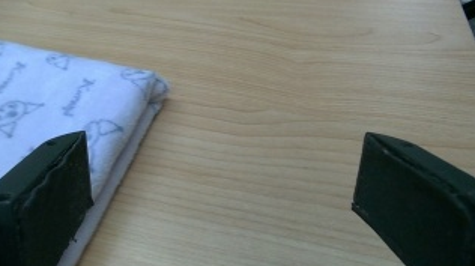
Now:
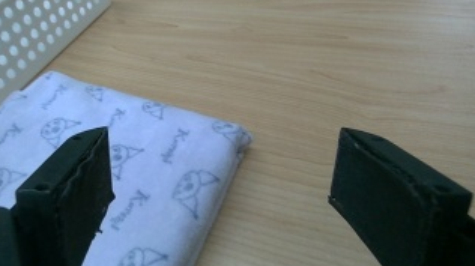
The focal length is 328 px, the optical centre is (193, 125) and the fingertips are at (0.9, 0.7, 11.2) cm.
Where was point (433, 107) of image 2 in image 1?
[361, 49]
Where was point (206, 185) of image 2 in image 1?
[106, 135]
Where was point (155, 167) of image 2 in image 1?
[54, 121]
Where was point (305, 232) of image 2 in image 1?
[223, 182]
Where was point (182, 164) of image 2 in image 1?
[84, 115]
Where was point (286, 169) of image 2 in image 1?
[207, 118]
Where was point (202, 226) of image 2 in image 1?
[100, 180]
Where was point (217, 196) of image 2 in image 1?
[121, 148]
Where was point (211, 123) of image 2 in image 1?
[120, 71]
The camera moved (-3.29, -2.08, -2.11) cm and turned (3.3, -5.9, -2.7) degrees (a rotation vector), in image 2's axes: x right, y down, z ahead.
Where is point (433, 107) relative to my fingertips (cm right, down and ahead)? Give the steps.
In image 1: (361, 49)
Lens distortion: small
Without the rotation = (361, 49) rotated by (-3.3, 5.9, 2.7) degrees = (407, 74)
Shift in y = 74 - 107 = -33 px
Pixels from centre = 74 - 125 = -51 px
Depth = (focal length * move down - pixels from centre * move ahead) / shift = (328 * (-2.08) - (-51) * (-2.11)) / (-33) = (-682.24 - 107.61) / (-33) = -789.85 / (-33) = 23.9 cm
Right of the camera ~ 17.7 cm
Down from the camera ~ -1.4 cm
Offset = (right, down, depth) - fingertips = (17.7, -1.4, 23.9) - (0.9, 0.7, 11.2) = (16.8, -2.1, 12.7) cm
Would closing now pinch that exact spot? no
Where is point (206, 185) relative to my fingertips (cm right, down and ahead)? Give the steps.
In image 1: (106, 135)
Lens distortion: small
Without the rotation = (106, 135) rotated by (-3.3, 5.9, 2.7) degrees = (140, 150)
Shift in x = 140 - 206 = -66 px
Pixels from centre = 140 - 193 = -53 px
Depth = (focal length * move right - pixels from centre * move ahead) / shift = (328 * (-3.29) - (-53) * (-2.11)) / (-66) = (-1079.12 - 111.83) / (-66) = -1190.95 / (-66) = 18.0 cm
Right of the camera = (x - centre x) * depth / focal length = (206 - 193) * 18.0 / 328 = 0.7 cm
Down from the camera = (y - centre y) * depth / focal length = (185 - 125) * 18.0 / 328 = 3.3 cm
Offset = (right, down, depth) - fingertips = (0.7, 3.3, 18.0) - (0.9, 0.7, 11.2) = (-0.2, 2.6, 6.8) cm
Would closing now pinch that exact spot? no
